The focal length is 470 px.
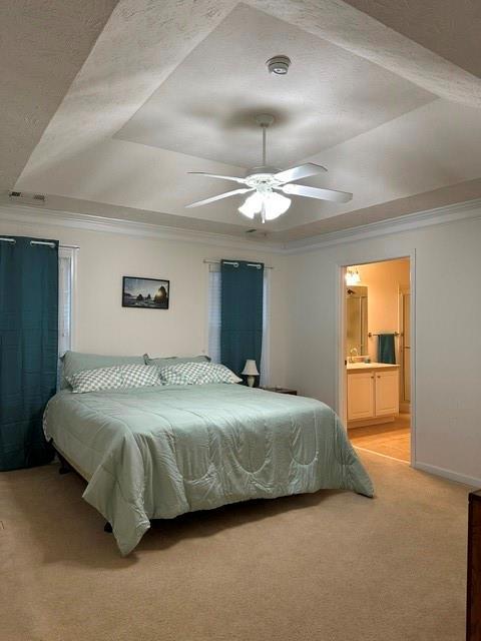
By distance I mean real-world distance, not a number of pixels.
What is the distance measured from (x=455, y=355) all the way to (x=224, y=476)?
2318 millimetres

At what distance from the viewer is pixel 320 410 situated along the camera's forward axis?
358cm

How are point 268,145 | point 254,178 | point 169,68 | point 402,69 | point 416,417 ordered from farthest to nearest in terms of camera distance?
point 416,417 → point 268,145 → point 254,178 → point 169,68 → point 402,69

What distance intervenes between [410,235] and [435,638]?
3.41 meters

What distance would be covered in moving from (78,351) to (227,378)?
149 centimetres

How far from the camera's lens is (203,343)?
5.38m

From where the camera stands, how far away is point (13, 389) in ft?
13.8

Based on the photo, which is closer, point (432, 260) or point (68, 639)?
point (68, 639)

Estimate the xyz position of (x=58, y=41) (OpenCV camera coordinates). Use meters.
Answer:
(-0.69, -1.05, 1.78)

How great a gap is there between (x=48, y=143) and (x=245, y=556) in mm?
2872

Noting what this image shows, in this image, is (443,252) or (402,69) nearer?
(402,69)

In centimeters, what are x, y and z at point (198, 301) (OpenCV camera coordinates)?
(-47, -21, 536)

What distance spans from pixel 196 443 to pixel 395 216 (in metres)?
2.91

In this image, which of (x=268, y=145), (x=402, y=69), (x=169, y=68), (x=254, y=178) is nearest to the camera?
(x=402, y=69)

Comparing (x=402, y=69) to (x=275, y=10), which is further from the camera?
(x=402, y=69)

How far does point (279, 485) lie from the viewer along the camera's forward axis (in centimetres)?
327

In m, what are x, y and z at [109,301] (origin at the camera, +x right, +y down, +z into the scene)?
(-1.33, -0.19, 4.80)

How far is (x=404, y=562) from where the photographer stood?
259cm

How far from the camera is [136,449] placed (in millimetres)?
2734

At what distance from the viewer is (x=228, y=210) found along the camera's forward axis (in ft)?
15.7

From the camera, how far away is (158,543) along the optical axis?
281cm

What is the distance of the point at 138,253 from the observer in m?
4.98

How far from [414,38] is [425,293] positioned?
9.95ft
